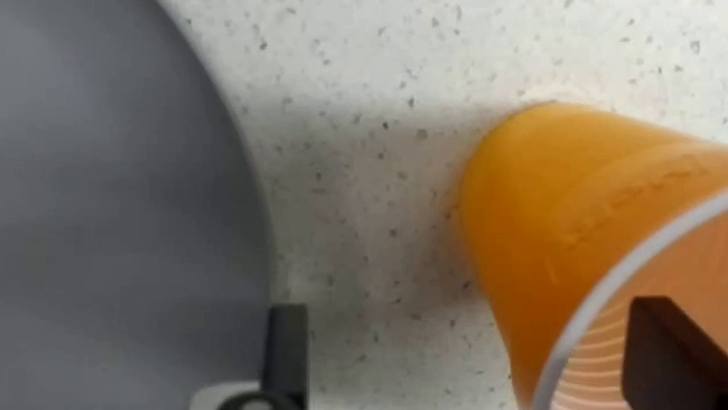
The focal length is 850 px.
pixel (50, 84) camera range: 225 millimetres
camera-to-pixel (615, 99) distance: 256 millimetres
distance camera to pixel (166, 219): 241 millimetres
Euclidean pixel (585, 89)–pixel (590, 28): 17 millimetres
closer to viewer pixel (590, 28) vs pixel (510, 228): Pixel (510, 228)
